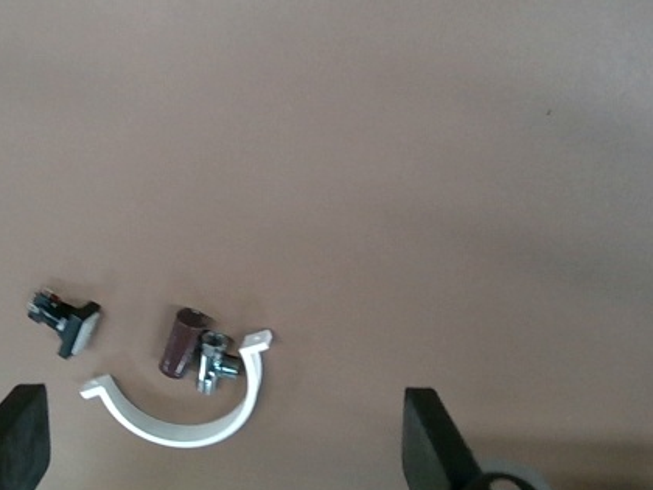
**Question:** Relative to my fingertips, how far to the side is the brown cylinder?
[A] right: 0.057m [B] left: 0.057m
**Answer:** [B] left: 0.057m

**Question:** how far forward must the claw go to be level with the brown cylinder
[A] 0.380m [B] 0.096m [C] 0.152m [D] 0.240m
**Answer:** [A] 0.380m

